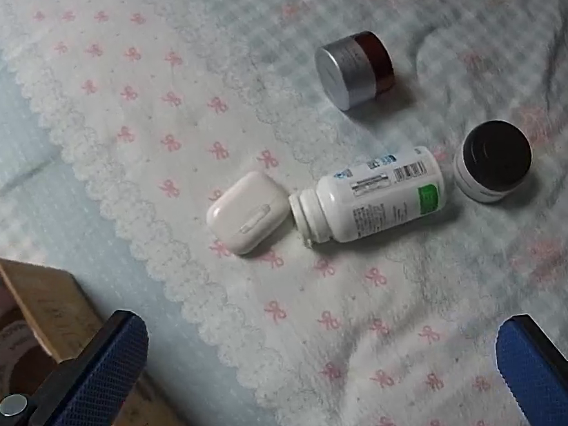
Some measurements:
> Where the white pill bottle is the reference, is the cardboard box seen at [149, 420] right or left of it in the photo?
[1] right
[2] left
[2] left
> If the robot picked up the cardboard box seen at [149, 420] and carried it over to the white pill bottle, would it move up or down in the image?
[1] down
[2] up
[2] up
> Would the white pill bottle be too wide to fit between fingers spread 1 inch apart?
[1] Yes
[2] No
[1] Yes
